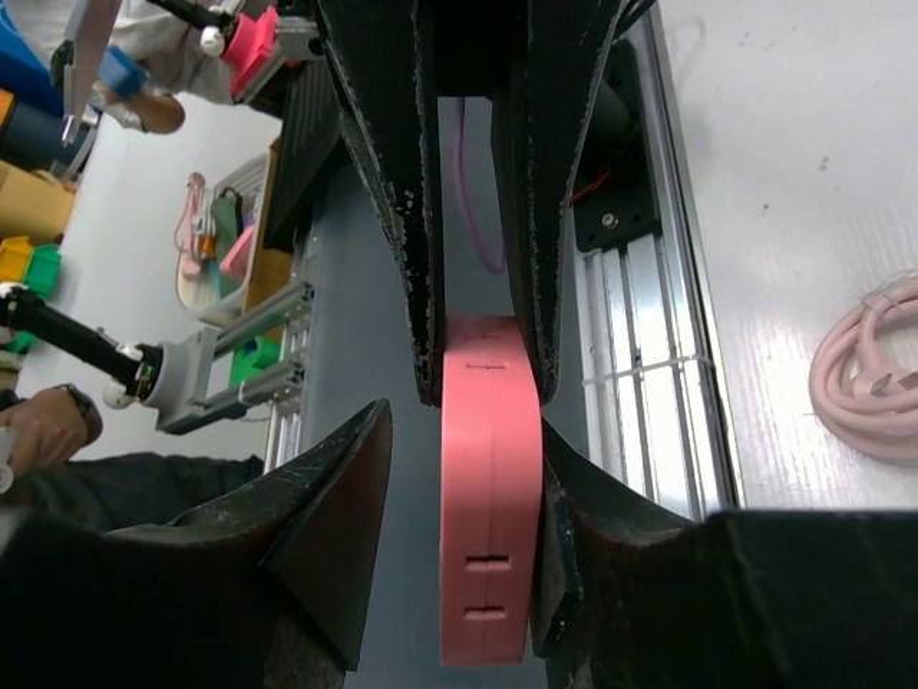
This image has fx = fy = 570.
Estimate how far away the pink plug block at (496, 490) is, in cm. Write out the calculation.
Actual size ≈ 1.7 cm
Endpoints: (442, 490), (541, 491)
Size in the image = sqrt((541 - 442)^2 + (491 - 490)^2) = 99 px
Distance from the camera = focal length * actual size / size in the image = 570 * 1.7 / 99 = 9.8 cm
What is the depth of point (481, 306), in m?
0.540
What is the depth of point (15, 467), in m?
0.835
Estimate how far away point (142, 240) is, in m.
1.696
